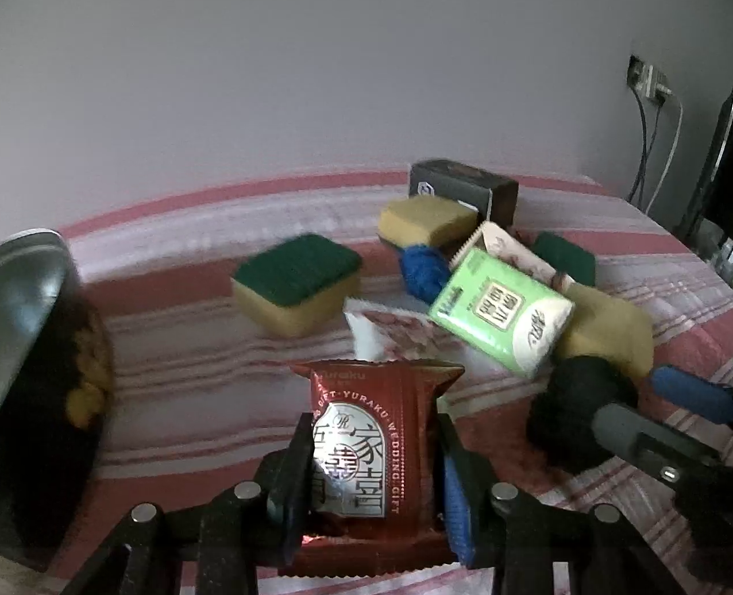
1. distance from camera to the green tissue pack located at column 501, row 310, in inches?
6.9
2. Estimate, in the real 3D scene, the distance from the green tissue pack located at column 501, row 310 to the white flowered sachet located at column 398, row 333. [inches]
2.2
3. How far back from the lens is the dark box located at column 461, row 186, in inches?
11.3
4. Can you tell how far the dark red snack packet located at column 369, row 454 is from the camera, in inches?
3.5
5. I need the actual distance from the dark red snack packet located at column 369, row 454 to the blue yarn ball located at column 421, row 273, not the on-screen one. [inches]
5.4
